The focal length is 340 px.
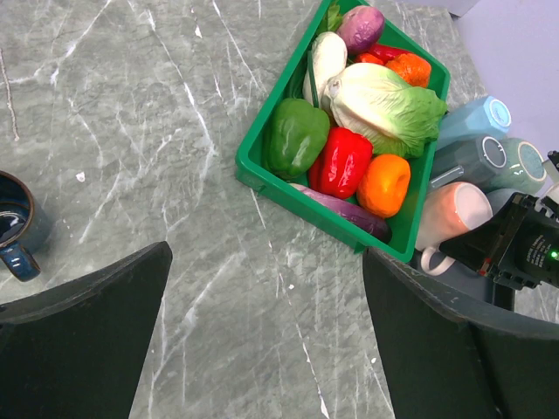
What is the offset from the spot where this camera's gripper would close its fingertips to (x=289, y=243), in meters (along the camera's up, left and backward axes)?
(-0.022, -0.020, -0.274)

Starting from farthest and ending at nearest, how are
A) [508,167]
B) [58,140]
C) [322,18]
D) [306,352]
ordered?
[508,167]
[322,18]
[306,352]
[58,140]

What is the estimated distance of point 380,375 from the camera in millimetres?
423

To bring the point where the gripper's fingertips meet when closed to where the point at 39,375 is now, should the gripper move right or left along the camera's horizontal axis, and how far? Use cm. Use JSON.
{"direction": "left", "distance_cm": 4.4}

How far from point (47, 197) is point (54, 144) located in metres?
0.057

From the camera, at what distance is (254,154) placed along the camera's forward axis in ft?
1.387

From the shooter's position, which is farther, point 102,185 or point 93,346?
point 102,185

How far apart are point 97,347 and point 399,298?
0.286 feet

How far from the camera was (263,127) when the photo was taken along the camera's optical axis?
0.394 m

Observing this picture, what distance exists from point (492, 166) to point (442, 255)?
0.450 feet

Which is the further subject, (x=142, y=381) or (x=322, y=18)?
(x=322, y=18)

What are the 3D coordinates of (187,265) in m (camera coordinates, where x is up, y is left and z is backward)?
(-0.058, 0.097, -0.366)

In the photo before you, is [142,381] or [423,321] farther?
[142,381]

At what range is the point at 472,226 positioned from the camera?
17.27 inches

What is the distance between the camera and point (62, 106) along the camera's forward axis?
0.359m

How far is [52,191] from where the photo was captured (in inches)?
13.10

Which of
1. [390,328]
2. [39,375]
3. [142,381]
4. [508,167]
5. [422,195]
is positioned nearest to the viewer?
[39,375]

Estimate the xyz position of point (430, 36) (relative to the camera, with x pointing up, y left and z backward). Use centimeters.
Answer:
(36.0, -31.1, -69.4)

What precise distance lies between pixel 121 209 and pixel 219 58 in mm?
245

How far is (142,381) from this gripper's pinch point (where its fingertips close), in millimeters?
252

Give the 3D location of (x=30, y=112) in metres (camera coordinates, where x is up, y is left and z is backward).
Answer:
(0.102, 0.253, -0.345)

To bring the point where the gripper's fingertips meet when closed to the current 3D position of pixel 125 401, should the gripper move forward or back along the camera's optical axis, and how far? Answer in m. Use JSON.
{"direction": "back", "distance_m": 0.040}

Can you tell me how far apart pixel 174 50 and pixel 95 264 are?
0.925ft

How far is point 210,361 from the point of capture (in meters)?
0.347

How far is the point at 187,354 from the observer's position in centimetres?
34.0

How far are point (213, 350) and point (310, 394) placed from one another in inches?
4.83

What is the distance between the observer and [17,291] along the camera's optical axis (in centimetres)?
29.9
